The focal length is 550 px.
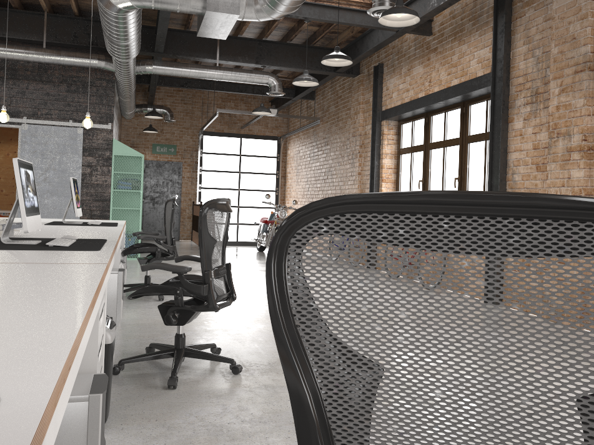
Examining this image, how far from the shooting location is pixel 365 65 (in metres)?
10.2

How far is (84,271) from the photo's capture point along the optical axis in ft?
7.07

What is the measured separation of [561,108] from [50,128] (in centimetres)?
772

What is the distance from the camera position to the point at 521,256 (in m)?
0.73

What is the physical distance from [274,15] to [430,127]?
366 cm

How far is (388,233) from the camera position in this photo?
793mm

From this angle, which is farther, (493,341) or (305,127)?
(305,127)

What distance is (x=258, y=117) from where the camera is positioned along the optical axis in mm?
12981

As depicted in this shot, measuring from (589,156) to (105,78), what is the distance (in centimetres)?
761

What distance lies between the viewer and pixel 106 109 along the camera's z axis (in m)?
9.43

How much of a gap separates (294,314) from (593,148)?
16.8ft

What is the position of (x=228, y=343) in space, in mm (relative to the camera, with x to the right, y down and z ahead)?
(-515, 907, 4188)

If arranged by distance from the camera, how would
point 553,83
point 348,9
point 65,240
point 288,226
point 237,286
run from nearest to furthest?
point 288,226
point 65,240
point 553,83
point 237,286
point 348,9

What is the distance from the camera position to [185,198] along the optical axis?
14.8m

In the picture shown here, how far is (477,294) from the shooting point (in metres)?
0.75

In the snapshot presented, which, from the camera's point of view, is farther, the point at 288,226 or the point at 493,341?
the point at 493,341

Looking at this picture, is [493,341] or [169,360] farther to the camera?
[493,341]

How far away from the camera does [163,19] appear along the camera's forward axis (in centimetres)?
756

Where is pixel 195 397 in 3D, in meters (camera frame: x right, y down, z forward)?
(-0.55, 0.94, 3.03)

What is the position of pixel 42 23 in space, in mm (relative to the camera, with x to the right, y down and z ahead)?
(-4149, -3244, 8884)

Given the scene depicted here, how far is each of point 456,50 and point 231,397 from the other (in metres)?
5.87

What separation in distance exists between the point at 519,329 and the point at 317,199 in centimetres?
791

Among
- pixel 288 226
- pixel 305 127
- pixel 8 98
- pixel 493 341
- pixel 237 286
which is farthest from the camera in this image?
pixel 305 127
